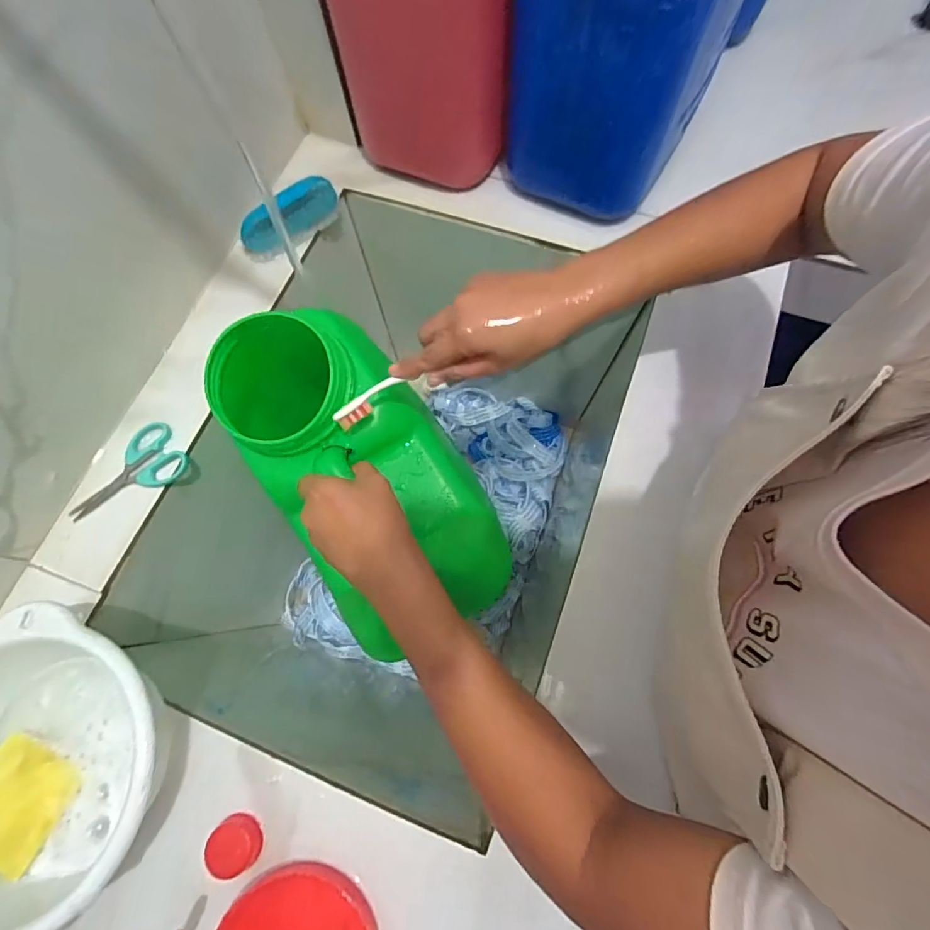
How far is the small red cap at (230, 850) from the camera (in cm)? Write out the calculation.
Opposite edges: (234, 812), (234, 878)
True size across the line of sight ~ 5.2 cm
Apparent size = 878 - 812 = 66 px
Focal length ~ 490 px
Depth = focal length * true size / apparent size = 490 * 5.2 / 66 = 38.6 cm
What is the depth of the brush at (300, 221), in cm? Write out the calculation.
Opposite edges: (242, 246), (336, 190)
True size across the line of sight ~ 12.5 cm
Apparent size = sqrt((336 - 242)**2 + (246 - 190)**2) = 109 px
Depth = focal length * true size / apparent size = 490 * 12.5 / 109 = 56.2 cm
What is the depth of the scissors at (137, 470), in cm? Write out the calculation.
Opposite edges: (69, 514), (188, 455)
True size across the line of sight ~ 13.5 cm
Apparent size = sqrt((188 - 69)**2 + (514 - 455)**2) = 133 px
Depth = focal length * true size / apparent size = 490 * 13.5 / 133 = 49.7 cm
